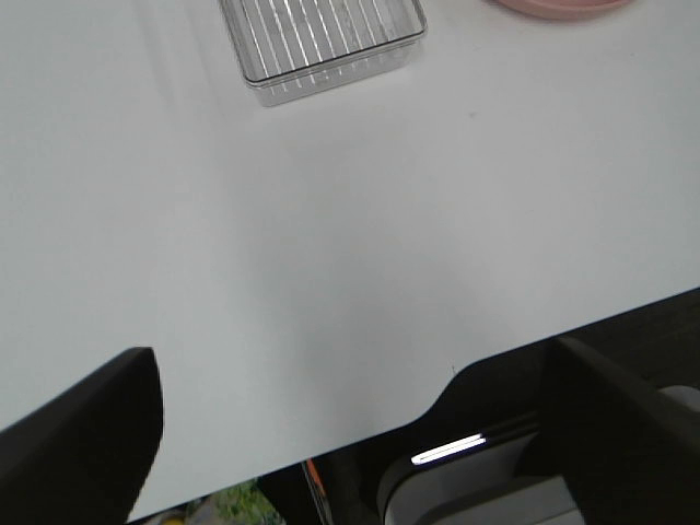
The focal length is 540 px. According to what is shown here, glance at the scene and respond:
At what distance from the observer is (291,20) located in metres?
0.41

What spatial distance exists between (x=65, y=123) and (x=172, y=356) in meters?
0.19

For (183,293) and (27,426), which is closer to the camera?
(27,426)

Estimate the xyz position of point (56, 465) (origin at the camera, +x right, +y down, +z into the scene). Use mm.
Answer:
(-43, 33, 80)

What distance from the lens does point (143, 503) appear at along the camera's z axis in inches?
14.02

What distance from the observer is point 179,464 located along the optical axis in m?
0.36

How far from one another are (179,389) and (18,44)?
0.926ft

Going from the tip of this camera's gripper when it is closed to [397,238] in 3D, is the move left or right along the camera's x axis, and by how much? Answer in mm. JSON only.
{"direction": "right", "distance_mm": 36}

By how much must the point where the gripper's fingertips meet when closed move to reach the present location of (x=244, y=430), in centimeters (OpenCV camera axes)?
(-7.0, 9.8, 24.5)

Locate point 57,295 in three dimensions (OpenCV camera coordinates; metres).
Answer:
(-0.201, 0.040, 0.377)

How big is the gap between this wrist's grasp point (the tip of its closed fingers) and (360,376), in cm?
26.2

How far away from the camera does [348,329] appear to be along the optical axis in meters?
0.38

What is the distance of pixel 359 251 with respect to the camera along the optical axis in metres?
0.39

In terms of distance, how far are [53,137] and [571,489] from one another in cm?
40.5

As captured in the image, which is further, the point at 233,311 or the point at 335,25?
the point at 335,25

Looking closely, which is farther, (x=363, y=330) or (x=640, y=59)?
(x=640, y=59)

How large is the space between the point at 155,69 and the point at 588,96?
32.8cm

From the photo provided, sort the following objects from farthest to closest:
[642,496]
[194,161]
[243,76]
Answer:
[194,161], [243,76], [642,496]

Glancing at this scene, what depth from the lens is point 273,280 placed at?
38.4 centimetres

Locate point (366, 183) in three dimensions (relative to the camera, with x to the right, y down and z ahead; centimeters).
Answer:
(1.4, -4.1, 39.8)

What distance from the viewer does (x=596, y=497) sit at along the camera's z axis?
0.10m

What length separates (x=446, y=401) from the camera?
37.8 cm

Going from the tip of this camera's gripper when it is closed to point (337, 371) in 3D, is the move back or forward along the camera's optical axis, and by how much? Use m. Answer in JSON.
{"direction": "forward", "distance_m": 0.254}

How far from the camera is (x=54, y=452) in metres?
0.08

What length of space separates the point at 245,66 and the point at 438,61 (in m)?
0.15

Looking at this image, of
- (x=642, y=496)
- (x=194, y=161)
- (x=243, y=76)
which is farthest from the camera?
(x=194, y=161)
